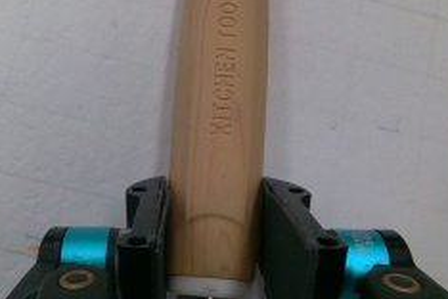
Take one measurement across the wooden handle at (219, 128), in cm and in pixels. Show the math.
Real span ≈ 1.9 cm
Edges: (175, 126), (262, 131)
Apparent span = √((262 − 175)² + (131 − 126)²) = 87 px
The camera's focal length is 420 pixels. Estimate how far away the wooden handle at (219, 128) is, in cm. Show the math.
Distance from the camera = focal length × real span / apparent span = 420 × 1.9 / 87 = 9.2 cm
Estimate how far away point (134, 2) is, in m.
0.121
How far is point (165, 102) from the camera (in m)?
0.116
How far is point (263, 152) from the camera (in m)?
0.093
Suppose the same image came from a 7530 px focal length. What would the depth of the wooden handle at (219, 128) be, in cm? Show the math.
Distance from the camera = focal length × real span / apparent span = 7530 × 1.9 / 87 = 164.4 cm
